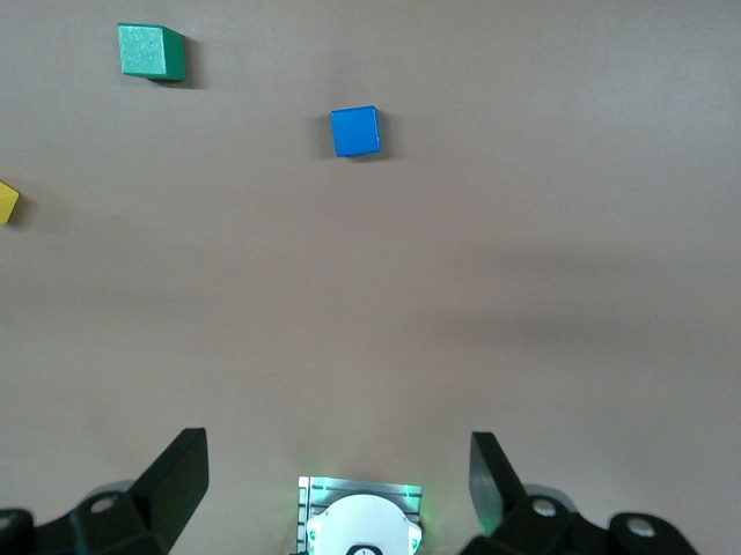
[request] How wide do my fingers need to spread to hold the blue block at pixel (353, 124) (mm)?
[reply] About 49 mm.
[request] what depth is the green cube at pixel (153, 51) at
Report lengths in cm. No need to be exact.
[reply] Its depth is about 47 cm.
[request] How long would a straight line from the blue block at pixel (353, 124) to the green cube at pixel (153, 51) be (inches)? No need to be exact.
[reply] I'd say 9 in.
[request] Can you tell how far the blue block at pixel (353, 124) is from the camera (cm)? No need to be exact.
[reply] The blue block at pixel (353, 124) sits about 49 cm away.
